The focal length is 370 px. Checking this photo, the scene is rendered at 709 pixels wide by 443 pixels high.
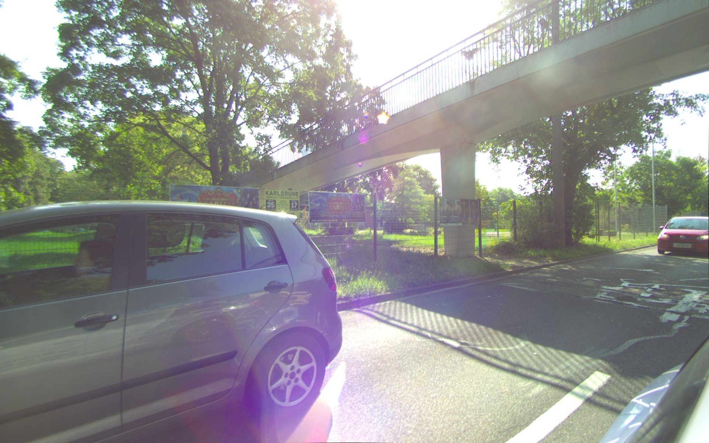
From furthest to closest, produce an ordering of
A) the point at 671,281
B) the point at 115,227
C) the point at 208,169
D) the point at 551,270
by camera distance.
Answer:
1. the point at 208,169
2. the point at 551,270
3. the point at 671,281
4. the point at 115,227

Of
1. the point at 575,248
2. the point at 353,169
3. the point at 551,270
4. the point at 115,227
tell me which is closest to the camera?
the point at 115,227

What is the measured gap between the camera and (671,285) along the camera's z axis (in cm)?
770

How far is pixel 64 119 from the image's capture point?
15217mm

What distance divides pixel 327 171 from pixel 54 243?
641 inches

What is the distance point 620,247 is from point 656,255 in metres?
2.11

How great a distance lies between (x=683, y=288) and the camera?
731 cm

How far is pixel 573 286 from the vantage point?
7.60 metres

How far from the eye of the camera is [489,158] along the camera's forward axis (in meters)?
21.5

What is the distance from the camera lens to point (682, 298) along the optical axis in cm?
651

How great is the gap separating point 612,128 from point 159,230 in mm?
15968

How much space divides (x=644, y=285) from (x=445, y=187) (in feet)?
21.4

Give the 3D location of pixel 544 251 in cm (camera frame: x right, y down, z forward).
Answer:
(666, 114, 1256)

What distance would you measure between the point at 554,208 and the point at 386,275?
11140 mm

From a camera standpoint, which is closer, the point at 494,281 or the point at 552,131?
the point at 494,281

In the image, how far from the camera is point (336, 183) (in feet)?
77.2

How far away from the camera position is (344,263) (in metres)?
8.90

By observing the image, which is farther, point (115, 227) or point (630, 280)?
point (630, 280)

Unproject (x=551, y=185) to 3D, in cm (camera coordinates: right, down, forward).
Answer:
(861, -131, 1564)

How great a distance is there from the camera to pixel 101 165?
43.9 ft

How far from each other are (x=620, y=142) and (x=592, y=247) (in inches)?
152

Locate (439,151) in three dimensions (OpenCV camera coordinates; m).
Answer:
(3.47, -2.44, 14.19)

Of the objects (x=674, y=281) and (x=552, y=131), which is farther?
(x=552, y=131)
